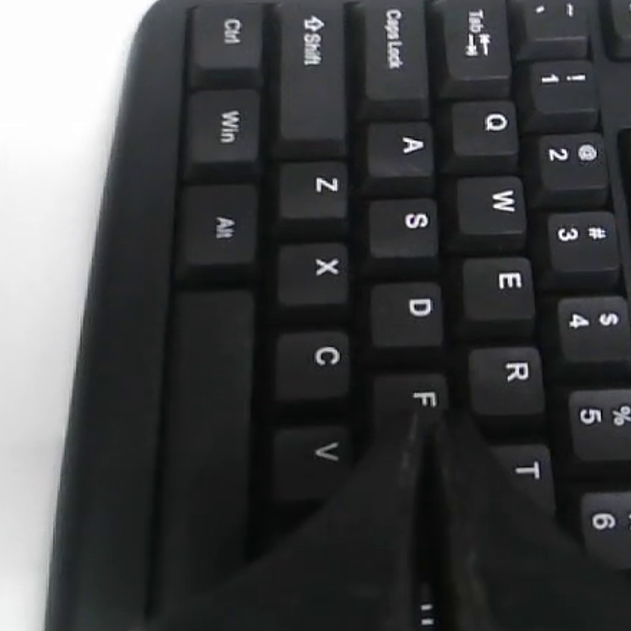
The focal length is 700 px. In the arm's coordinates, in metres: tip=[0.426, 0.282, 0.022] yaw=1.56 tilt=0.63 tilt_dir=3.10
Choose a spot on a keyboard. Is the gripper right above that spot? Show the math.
Keyboard: pixel (320, 201)
Going straight down, the gripper lands at: (422, 499)
Error right in the picture ≈ -0.023 m
Error up in the picture ≈ 0.061 m
Picture right, in the arm's axes = (cos(yaw), sin(yaw)) = (cos(1.56), sin(1.56)) = (0.011, 1.000)
Picture up, in the arm's axes = (-sin(yaw), cos(yaw)) = (-1.000, 0.011)
Move = error right × picture right + error up × picture up = -0.023 × (0.011, 1.000) + 0.061 × (-1.000, 0.011) = (-0.061, -0.022) m
New position = tip + move = (0.426, 0.282) + (-0.061, -0.022) = (0.365, 0.260) m
Length of the move = √((-0.061)² + (-0.022)²) = 0.065 m
Lined up (within 0.02 m)? 0.065 ≥ 0.02, so no
